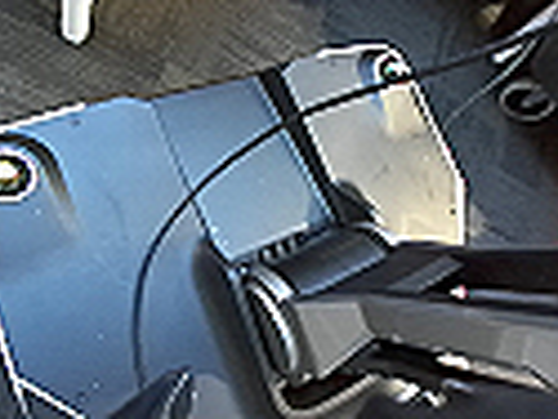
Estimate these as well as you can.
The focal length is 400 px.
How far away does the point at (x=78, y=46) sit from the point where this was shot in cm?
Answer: 66.8
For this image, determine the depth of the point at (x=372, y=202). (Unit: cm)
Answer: 57.9
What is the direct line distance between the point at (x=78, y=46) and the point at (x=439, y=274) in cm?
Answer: 66.7
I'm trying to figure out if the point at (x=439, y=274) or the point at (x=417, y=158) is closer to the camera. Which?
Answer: point at (x=439, y=274)
